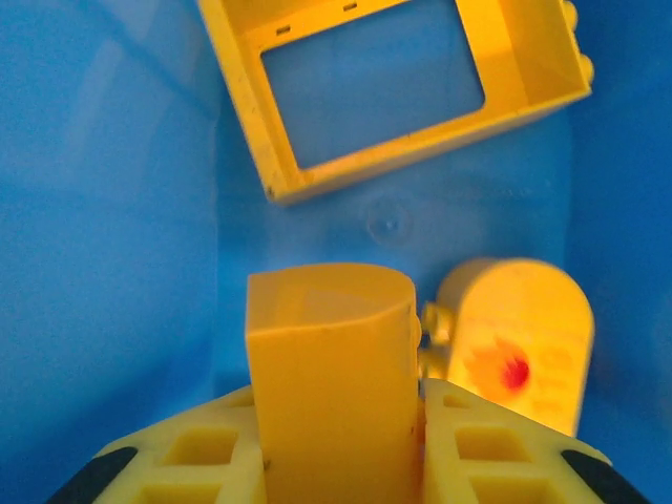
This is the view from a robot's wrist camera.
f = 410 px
(1) I'm trying to tell which is farther from the camera, the yellow brick seen at [328, 326] or pixel [550, 198].
a. pixel [550, 198] b. the yellow brick seen at [328, 326]
Solution: a.
(2) For pixel [176, 109] and the blue bin seen at [106, 210], whose distance to the camera is larger?
a. pixel [176, 109] b. the blue bin seen at [106, 210]
Solution: a.
(3) Depth estimate for pixel [569, 213], please.
a. 14.5 centimeters b. 7.6 centimeters c. 4.0 centimeters
Solution: a.
(4) Quick one: depth of pixel [207, 247]?
a. 28.3 centimeters b. 6.3 centimeters c. 13.4 centimeters d. 59.8 centimeters
Solution: c.
(5) Give the depth of pixel [228, 26] relative to the camera.
a. 21.8 centimeters b. 11.3 centimeters c. 42.1 centimeters
Solution: b.
(6) How far does the camera sit from pixel [394, 378]?
a. 6.3 centimeters b. 9.7 centimeters
Solution: a.
(7) Tell me how far into the scene pixel [574, 406] sits, measured from the camera.
a. 5.6 centimeters b. 23.2 centimeters c. 47.2 centimeters d. 11.4 centimeters
Solution: d.
